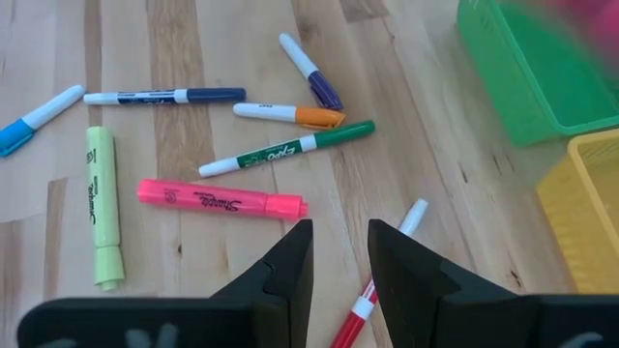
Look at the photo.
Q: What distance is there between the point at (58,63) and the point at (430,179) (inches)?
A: 13.3 in.
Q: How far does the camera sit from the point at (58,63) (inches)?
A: 11.1 in.
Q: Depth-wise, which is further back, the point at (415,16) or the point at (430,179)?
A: The point at (415,16).
